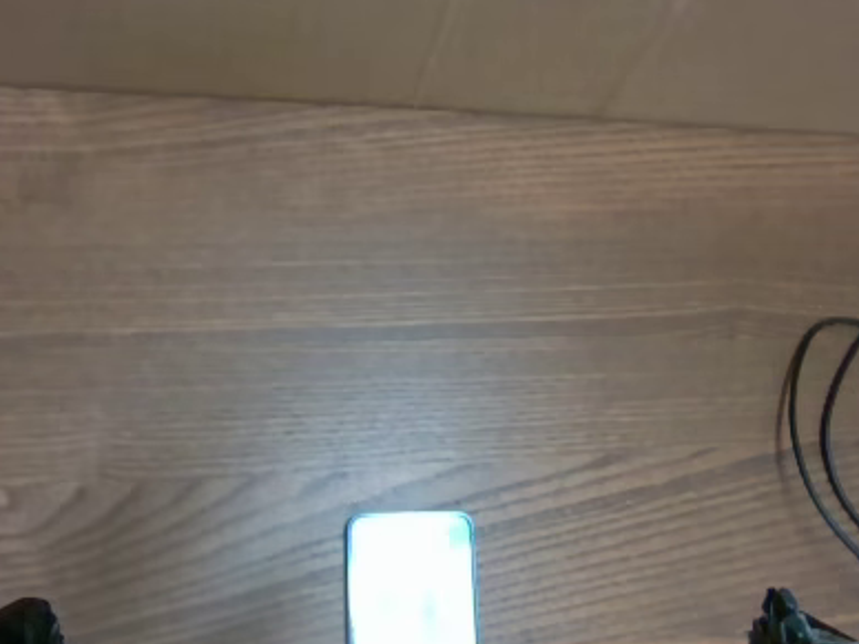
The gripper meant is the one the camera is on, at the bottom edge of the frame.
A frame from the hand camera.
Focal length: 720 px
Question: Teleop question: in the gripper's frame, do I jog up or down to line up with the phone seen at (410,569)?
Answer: down

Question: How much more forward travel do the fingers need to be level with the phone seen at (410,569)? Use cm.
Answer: 26.1 cm

